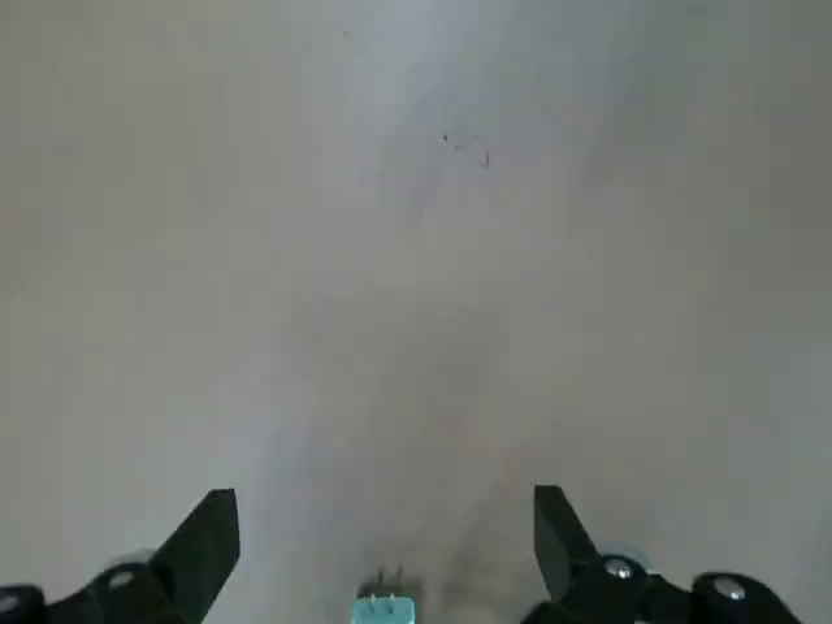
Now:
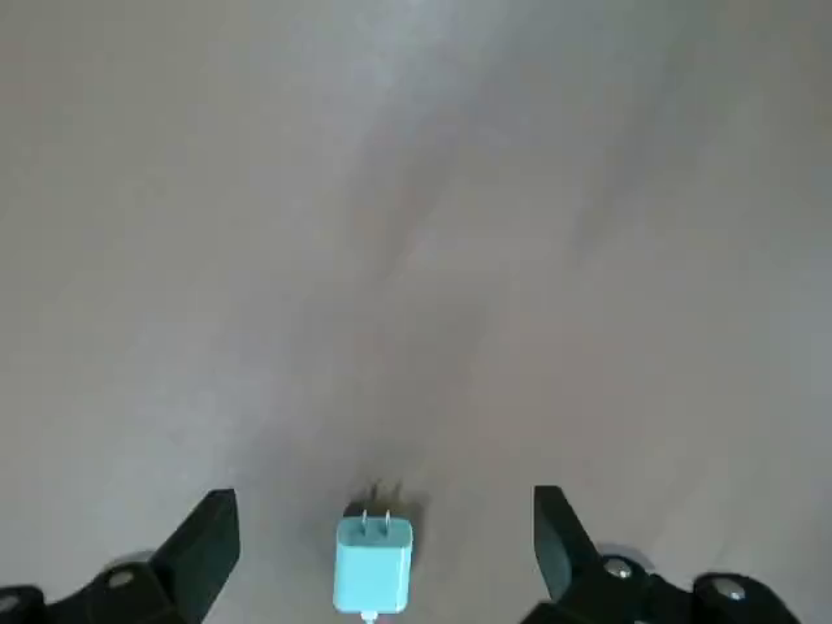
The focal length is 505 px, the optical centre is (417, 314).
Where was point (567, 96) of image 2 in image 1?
[507, 255]
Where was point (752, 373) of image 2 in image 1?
[690, 455]
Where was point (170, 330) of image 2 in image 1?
[209, 456]
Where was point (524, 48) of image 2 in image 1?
[470, 224]
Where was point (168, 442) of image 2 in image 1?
hidden
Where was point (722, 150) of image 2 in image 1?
[637, 283]
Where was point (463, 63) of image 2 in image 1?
[423, 238]
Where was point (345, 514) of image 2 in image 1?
[357, 595]
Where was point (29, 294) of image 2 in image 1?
[100, 436]
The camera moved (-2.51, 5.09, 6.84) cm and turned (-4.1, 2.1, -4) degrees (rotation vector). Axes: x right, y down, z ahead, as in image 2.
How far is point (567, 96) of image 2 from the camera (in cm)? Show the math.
Match in image 1: (507, 255)
Lens distortion: small
With the camera's turn undone = (507, 255) rotated by (4.1, -2.1, 4) degrees = (494, 224)
Disparity in y = 224 - 96 = 128 px
Pixels from centre = 224 - 314 = -90 px
Depth = (focal length * move down - pixels from centre * move ahead) / disparity = (505 * 5.09 - (-90) * 6.84) / 128 = (2570.45 - (-615.6)) / 128 = 3186.05 / 128 = 24.9 cm
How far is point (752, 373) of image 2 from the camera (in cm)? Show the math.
Match in image 1: (690, 455)
Lens distortion: small
With the camera's turn undone = (690, 455) rotated by (4.1, -2.1, 4) degrees = (653, 432)
Disparity in x = 653 - 752 = -99 px
Pixels from centre = 653 - 417 = 236 px
Depth = (focal length * move right - pixels from centre * move ahead) / disparity = (505 * (-2.51) - 236 * 6.84) / (-99) = (-1267.55 - 1614.24) / (-99) = -2881.79 / (-99) = 29.1 cm
